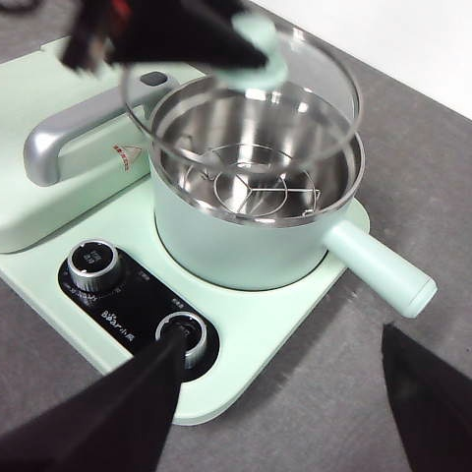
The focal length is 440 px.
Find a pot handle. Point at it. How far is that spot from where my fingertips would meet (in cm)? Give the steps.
Where the fingertips would meet: pixel (286, 341), depth ≈ 12.3 cm
Pot handle: pixel (405, 287), depth ≈ 29.1 cm
Forward = object depth - fingertip depth = 29.1 - 12.3 = 16.8 cm
Right of the fingertips ≈ 7.9 cm
Down from the fingertips ≈ 0.5 cm
Distance = sqrt(forward^2 + right^2 + down^2) = sqrt(16.8^2 + 7.9^2 + 0.5^2) = 18.6 cm
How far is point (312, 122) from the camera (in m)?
0.358
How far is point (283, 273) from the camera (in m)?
0.331
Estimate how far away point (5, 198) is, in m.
0.314
